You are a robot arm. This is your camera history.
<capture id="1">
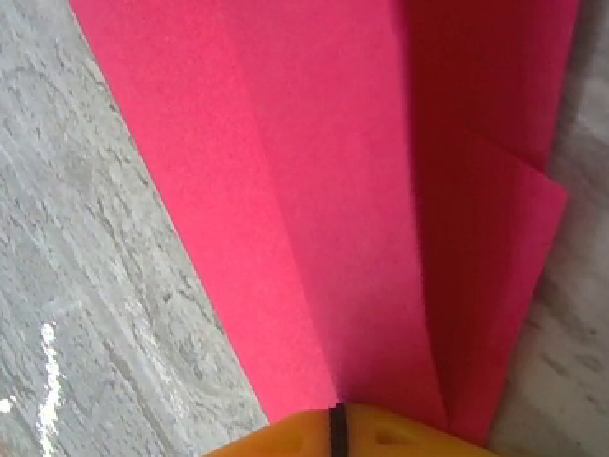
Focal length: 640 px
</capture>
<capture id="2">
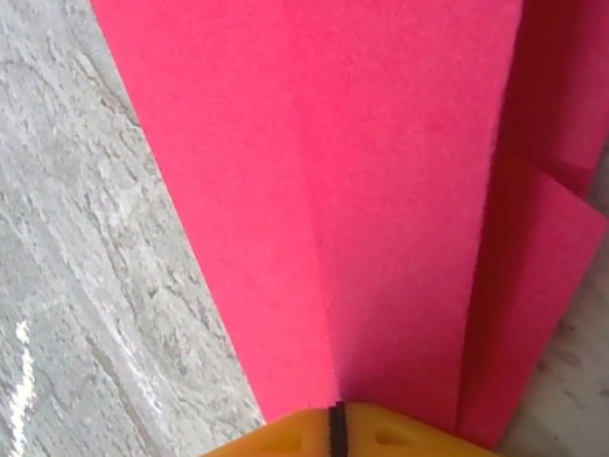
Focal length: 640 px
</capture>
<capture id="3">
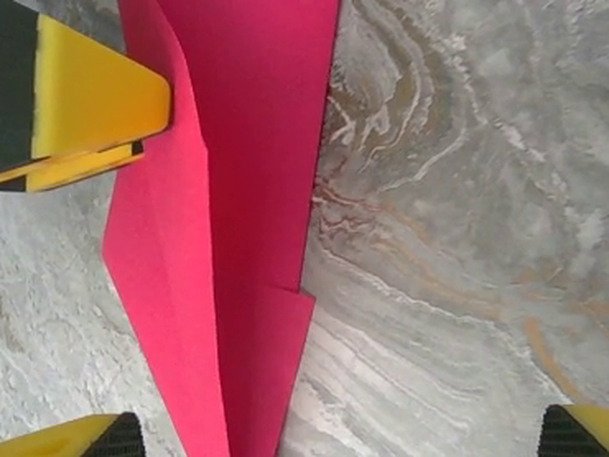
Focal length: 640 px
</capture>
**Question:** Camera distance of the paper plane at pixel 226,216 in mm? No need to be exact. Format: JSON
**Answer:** {"value_mm": 212}

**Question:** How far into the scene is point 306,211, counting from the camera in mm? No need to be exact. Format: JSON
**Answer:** {"value_mm": 203}

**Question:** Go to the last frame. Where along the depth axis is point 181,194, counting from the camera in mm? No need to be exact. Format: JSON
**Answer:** {"value_mm": 189}

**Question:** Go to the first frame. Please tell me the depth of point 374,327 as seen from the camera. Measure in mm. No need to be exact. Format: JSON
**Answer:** {"value_mm": 85}

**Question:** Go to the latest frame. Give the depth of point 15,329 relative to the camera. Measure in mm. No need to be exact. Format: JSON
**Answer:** {"value_mm": 281}

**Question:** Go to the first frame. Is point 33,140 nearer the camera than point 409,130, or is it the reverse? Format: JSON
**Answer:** {"value": "point 409,130"}

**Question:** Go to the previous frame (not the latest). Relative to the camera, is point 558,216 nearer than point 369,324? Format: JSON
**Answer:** {"value": true}

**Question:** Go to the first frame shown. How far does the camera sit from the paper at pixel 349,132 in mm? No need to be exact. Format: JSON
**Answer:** {"value_mm": 76}

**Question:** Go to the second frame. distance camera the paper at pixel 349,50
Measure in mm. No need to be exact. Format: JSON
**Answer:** {"value_mm": 73}

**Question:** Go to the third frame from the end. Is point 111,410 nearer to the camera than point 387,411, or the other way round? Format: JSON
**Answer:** {"value": "point 387,411"}

